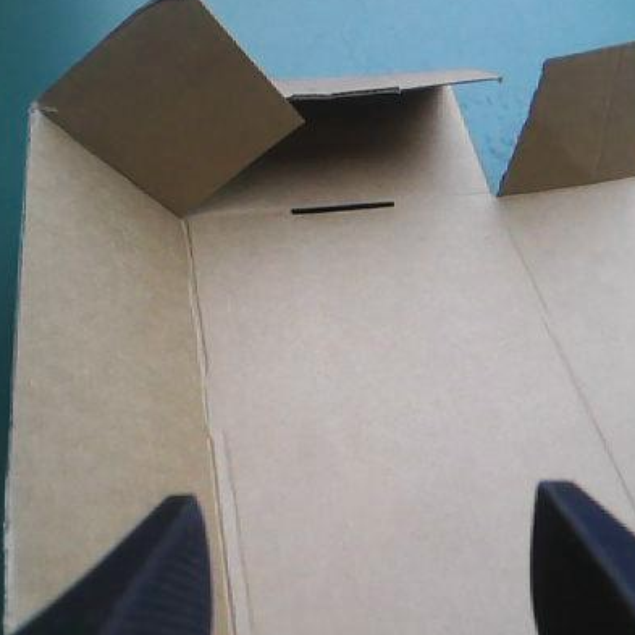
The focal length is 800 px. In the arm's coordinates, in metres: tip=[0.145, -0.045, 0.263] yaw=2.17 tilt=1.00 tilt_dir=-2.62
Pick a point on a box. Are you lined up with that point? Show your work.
Box: pixel (288, 315)
Going straight down, the gripper lands: below the picture
Error right in the picture ≈ -0.013 m
Error up in the picture ≈ 0.201 m
Picture right, in the arm's axes = (cos(yaw), sin(yaw)) = (cos(2.17), sin(2.17)) = (-0.564, 0.826)
Picture up, in the arm's axes = (-sin(yaw), cos(yaw)) = (-0.826, -0.564)
Move = error right × picture right + error up × picture up = -0.013 × (-0.564, 0.826) + 0.201 × (-0.826, -0.564) = (-0.159, -0.124) m
New position = tip + move = (0.145, -0.045) + (-0.159, -0.124) = (-0.014, -0.169) m
Length of the move = √((-0.159)² + (-0.124)²) = 0.202 m
Lined up (within 0.02 m)? 0.202 ≥ 0.02, so no
